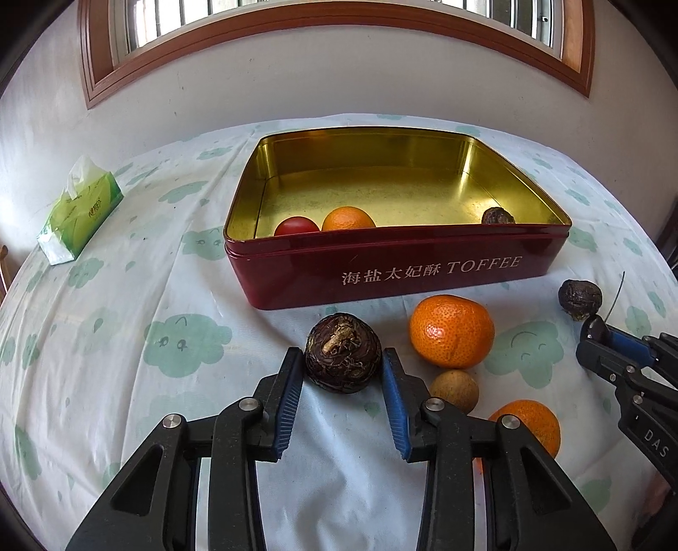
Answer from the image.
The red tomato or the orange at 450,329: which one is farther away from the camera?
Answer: red tomato
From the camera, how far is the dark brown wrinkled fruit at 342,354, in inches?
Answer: 4.2
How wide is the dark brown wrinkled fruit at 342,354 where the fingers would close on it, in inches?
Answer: 1.4
